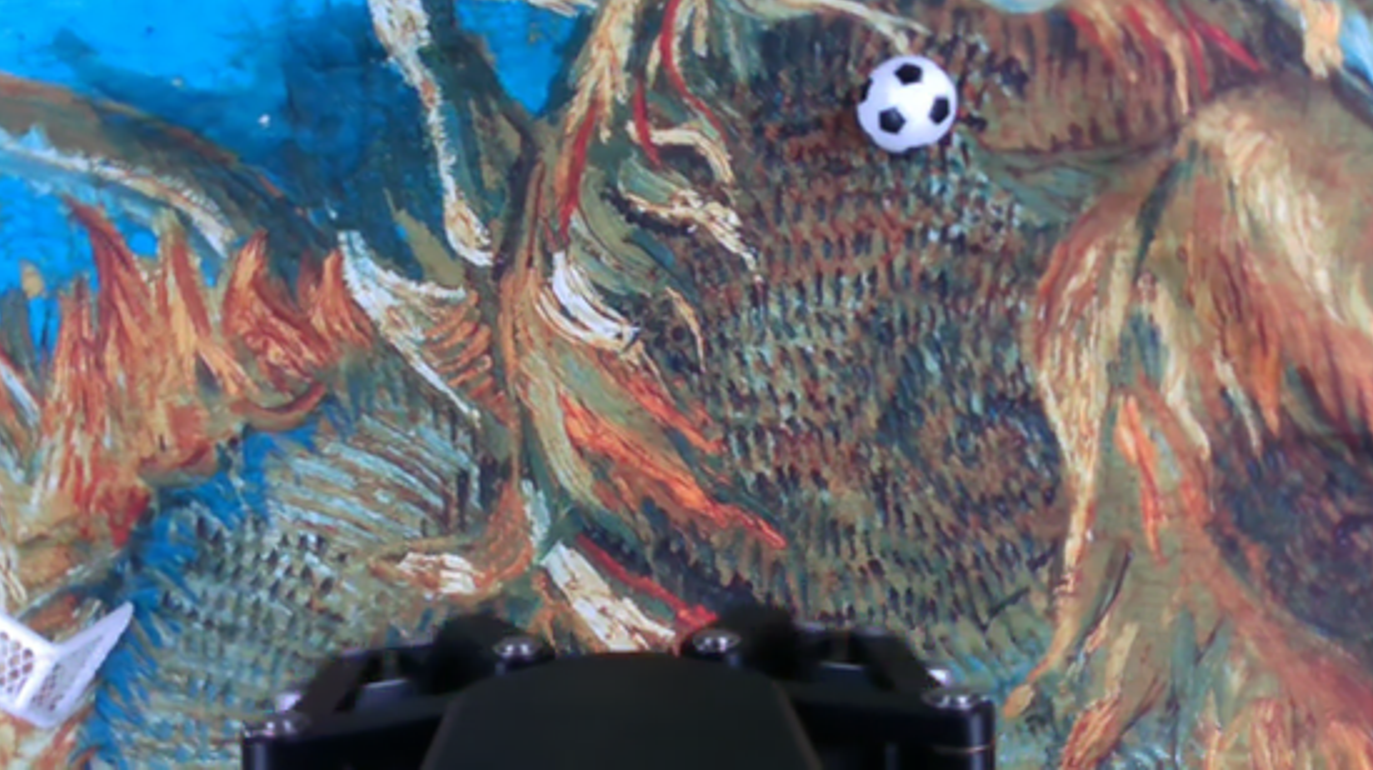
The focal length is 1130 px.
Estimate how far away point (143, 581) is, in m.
0.448
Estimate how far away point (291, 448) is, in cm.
44.8
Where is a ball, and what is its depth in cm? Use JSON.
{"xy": [911, 98], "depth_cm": 41.6}
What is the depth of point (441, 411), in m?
0.449
